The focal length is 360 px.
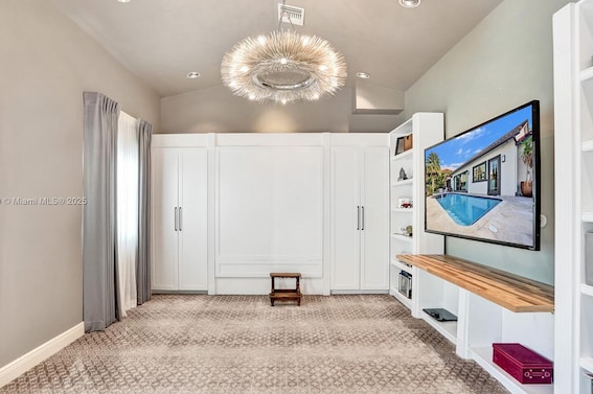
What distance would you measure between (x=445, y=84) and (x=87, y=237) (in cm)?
393

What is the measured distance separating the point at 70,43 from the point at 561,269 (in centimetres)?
396

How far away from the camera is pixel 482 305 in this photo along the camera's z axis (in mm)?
2853

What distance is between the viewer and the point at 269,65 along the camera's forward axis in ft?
8.49

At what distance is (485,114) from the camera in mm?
3128

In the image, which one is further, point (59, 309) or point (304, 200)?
point (304, 200)

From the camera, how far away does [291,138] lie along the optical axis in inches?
192

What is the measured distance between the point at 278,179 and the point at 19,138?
2921 mm

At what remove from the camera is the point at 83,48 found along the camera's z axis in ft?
10.9

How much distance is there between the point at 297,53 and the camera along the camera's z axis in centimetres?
249

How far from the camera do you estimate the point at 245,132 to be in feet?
17.7

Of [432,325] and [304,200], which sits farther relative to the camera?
[304,200]

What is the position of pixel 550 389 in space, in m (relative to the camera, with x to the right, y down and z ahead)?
(1.53, 1.16, 2.19)

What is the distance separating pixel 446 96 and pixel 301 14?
200cm

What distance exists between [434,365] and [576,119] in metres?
1.93

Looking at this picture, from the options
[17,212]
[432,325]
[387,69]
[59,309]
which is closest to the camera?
[17,212]

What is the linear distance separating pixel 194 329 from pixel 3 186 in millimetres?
2014

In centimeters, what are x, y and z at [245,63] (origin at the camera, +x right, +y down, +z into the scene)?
(-37, -97, 259)

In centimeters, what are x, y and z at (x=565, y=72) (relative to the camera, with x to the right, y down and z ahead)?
(136, -63, 185)

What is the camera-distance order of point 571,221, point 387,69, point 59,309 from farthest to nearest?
point 387,69, point 59,309, point 571,221

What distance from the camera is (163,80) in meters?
4.82

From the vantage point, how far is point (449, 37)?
11.6ft
